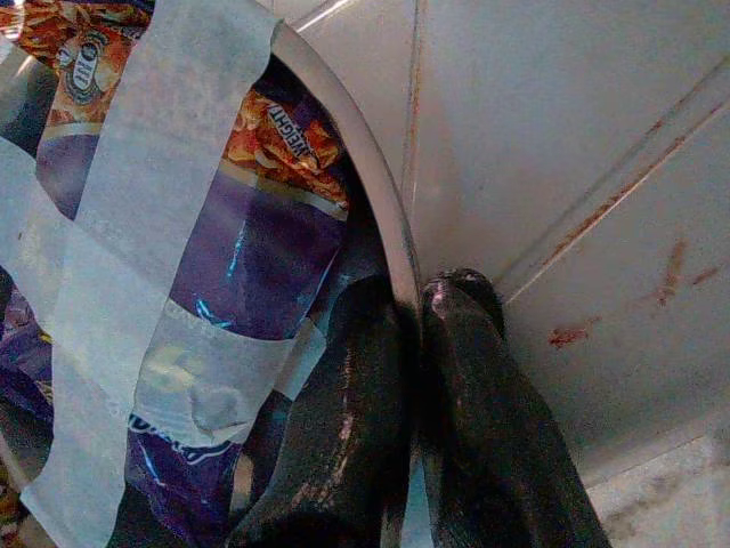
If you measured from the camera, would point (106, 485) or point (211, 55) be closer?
point (211, 55)
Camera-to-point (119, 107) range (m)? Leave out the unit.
0.103
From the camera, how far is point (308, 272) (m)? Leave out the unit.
0.107
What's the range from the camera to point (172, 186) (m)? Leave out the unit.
0.102
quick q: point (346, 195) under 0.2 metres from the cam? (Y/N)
Y
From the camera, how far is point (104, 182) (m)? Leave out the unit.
0.111
